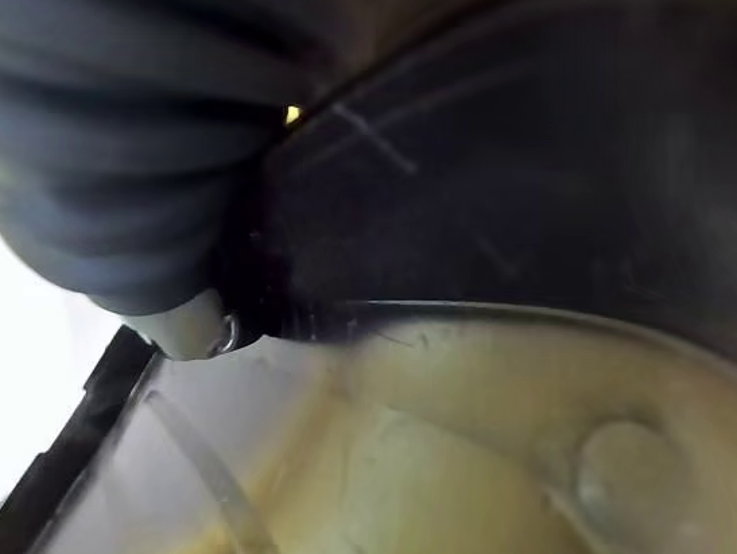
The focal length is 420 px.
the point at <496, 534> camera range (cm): 10
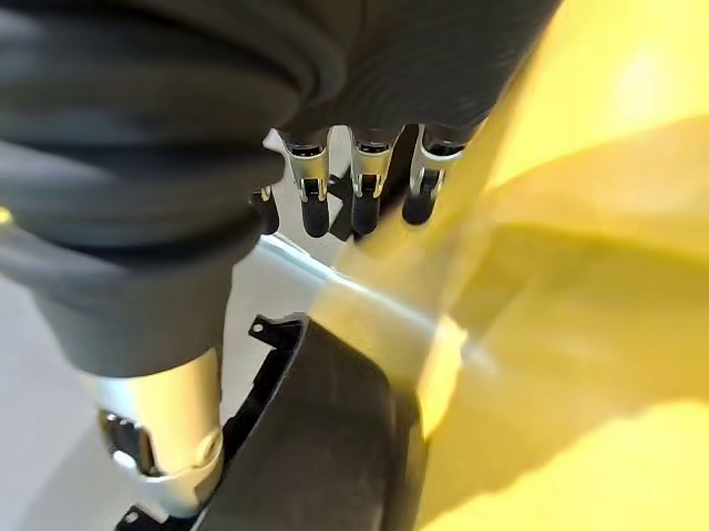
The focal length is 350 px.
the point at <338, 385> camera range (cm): 16
